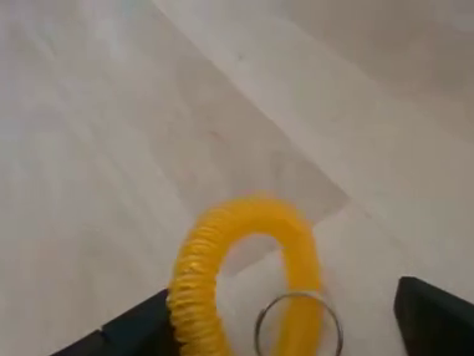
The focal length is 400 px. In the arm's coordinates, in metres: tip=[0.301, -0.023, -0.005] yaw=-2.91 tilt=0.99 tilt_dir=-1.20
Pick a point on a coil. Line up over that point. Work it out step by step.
Coil: pixel (184, 326)
Spot straight below the gripper: (298, 302)
Gap right in the image ~ -0.022 m
Gap up in the image ~ -0.015 m
Image right, in the arm's axes = (cos(yaw), sin(yaw)) = (cos(-2.91), sin(-2.91)) = (-0.973, -0.230)
Image up, in the arm's axes = (-sin(yaw), cos(yaw)) = (0.230, -0.973)
Move = gap right * image right + gap up * image up = -0.022 * (-0.973, -0.230) + (-0.015) * (0.230, -0.973) = (0.018, 0.020) m
New position = tip + move = (0.301, -0.023) + (0.018, 0.020) = (0.319, -0.003) m
Length of the move = sqrt(0.018**2 + 0.020**2) = 0.027 m
Lined up before the move (within 0.02 m)? 0.027 >= 0.02, so no
